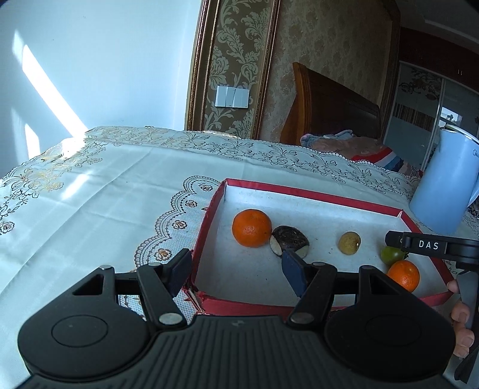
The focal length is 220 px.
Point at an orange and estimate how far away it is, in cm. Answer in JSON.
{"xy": [252, 228], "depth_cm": 22.8}
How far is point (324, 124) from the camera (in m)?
1.29
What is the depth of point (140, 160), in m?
0.41
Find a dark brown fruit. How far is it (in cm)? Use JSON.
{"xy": [289, 241], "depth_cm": 22.6}
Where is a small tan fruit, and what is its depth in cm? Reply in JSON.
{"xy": [349, 243], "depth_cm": 24.0}
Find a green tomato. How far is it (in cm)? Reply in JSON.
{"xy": [391, 254], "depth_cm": 22.8}
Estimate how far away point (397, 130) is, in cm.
277.1
